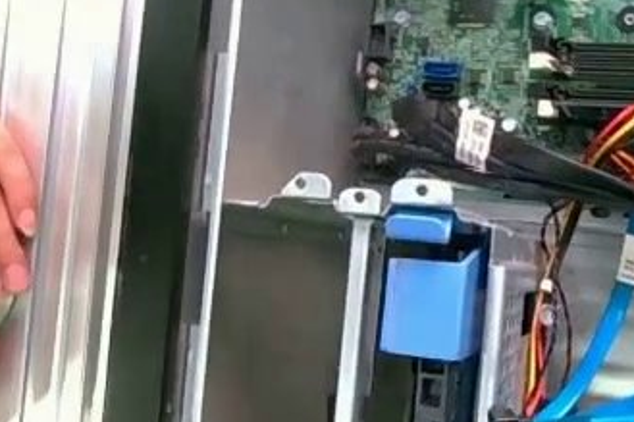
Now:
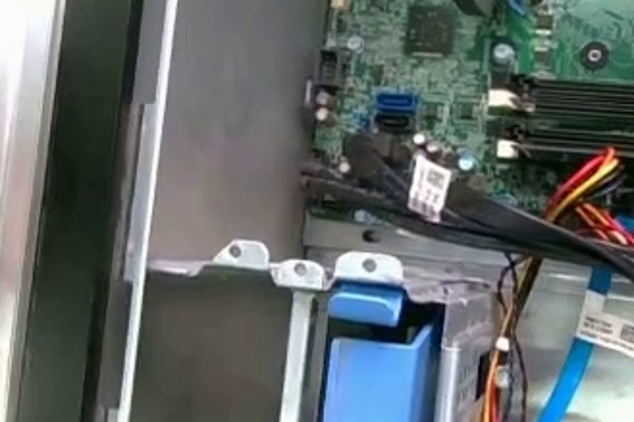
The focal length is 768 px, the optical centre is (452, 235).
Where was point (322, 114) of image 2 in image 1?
[373, 84]
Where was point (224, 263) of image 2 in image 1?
[291, 194]
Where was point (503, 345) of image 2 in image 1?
[548, 287]
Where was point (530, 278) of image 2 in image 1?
[572, 224]
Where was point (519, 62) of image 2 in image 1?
[557, 28]
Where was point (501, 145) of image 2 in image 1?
[542, 105]
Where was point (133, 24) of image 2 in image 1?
out of view
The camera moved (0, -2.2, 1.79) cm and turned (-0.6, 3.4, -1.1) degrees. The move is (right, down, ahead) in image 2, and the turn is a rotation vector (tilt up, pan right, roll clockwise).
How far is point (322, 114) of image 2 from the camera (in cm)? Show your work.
Same point in image 1: (373, 84)
Lens distortion: small
With the camera's turn undone = (373, 84) rotated by (0.6, -3.4, 1.1) degrees = (329, 72)
Parallax in y = 72 - 114 = -42 px
Pixels from centre = 72 - 235 = -163 px
Depth = (focal length * move down - pixels from centre * move ahead) / parallax = (768 * (-2.2) - (-163) * 1.79) / (-42) = (-1689.6 - (-291.77)) / (-42) = -1397.83 / (-42) = 33.3 cm
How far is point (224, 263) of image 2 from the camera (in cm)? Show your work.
Same point in image 1: (291, 194)
Lens distortion: small
With the camera's turn undone = (291, 194) rotated by (0.6, -3.4, 1.1) degrees = (244, 182)
Parallax in y = 182 - 263 = -81 px
Pixels from centre = 182 - 235 = -53 px
Depth = (focal length * move down - pixels from centre * move ahead) / parallax = (768 * (-2.2) - (-53) * 1.79) / (-81) = (-1689.6 - (-94.87)) / (-81) = -1594.73 / (-81) = 19.7 cm
